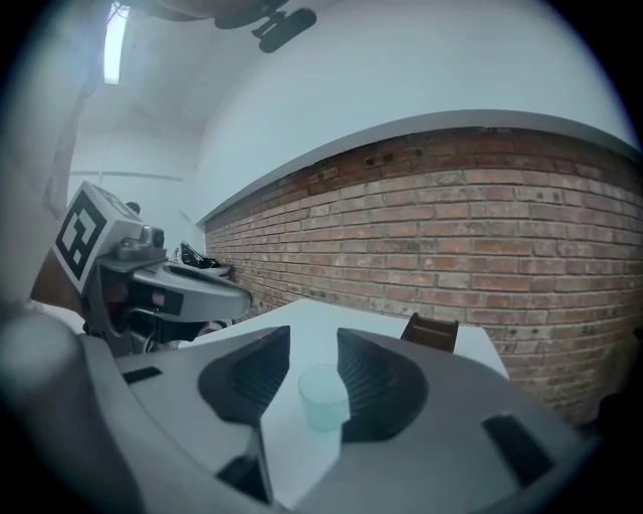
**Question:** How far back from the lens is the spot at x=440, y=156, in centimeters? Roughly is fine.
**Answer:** ~38 cm

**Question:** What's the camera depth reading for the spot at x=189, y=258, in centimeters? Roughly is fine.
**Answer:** ~136 cm

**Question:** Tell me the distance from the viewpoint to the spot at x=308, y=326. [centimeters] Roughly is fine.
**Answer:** ~51 cm

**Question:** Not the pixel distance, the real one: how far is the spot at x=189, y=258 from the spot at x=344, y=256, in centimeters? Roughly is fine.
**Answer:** ~164 cm

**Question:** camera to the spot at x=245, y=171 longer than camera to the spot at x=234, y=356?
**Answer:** Yes

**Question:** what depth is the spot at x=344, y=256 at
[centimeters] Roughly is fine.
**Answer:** ~65 cm

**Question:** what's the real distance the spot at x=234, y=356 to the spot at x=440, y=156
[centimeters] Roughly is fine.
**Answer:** ~70 cm

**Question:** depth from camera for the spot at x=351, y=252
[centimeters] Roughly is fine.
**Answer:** ~63 cm

